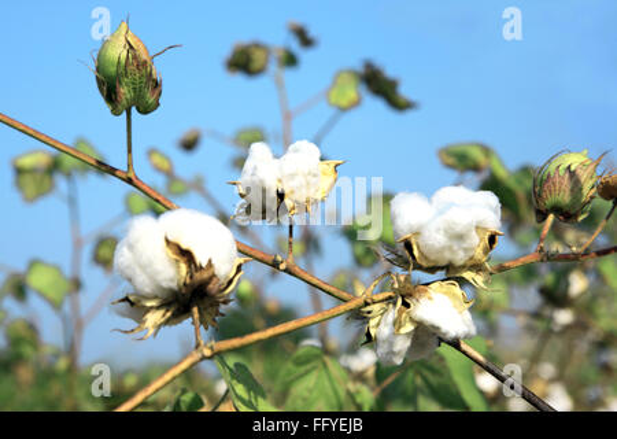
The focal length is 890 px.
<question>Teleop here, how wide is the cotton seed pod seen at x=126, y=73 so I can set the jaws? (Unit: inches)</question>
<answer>1.3</answer>
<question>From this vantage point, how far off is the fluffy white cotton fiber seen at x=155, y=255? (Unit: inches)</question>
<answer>16.0</answer>
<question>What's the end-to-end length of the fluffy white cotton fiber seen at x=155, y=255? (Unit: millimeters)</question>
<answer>56</answer>
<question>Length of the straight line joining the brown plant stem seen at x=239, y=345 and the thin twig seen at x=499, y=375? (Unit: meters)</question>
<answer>0.129</answer>
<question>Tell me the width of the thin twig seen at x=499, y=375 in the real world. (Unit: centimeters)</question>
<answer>0.5</answer>
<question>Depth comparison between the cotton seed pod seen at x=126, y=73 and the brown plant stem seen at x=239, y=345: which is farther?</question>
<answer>cotton seed pod</answer>
